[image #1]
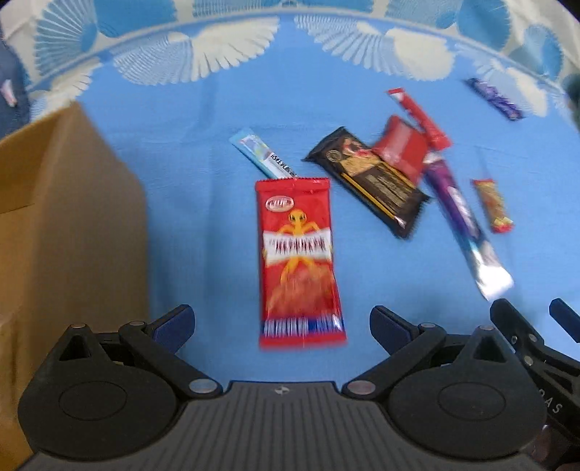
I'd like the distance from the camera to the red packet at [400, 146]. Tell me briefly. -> The red packet at [400, 146] sits about 24.1 cm away.
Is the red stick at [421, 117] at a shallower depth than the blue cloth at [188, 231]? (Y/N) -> N
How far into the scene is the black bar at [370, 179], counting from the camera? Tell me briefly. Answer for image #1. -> Close to 22.7 cm.
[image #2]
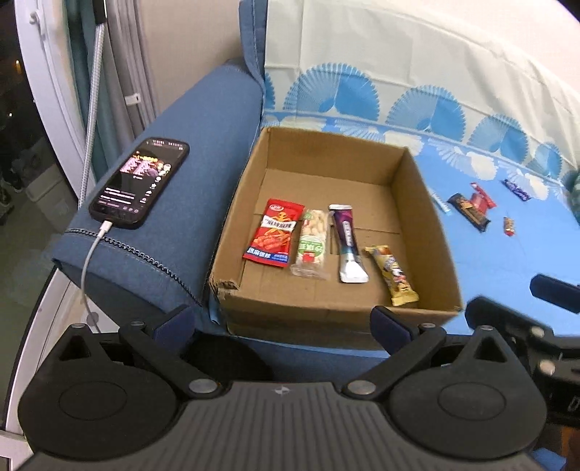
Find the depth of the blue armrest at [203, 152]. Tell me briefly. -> The depth is 38.6 cm.
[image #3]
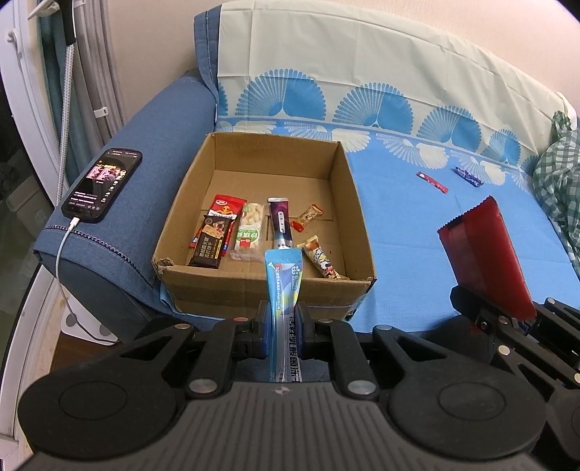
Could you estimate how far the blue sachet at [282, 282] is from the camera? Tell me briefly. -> Around 16.4 cm.
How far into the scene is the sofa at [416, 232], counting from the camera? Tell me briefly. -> Maybe 57.0 cm.
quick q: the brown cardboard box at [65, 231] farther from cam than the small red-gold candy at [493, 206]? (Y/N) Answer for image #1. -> N
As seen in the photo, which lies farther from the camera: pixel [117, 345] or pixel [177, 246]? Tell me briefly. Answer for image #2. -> Pixel [177, 246] sits farther back.
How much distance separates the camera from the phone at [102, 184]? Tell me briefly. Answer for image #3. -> 33.8 cm.
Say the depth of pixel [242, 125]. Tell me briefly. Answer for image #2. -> 51.6 cm.
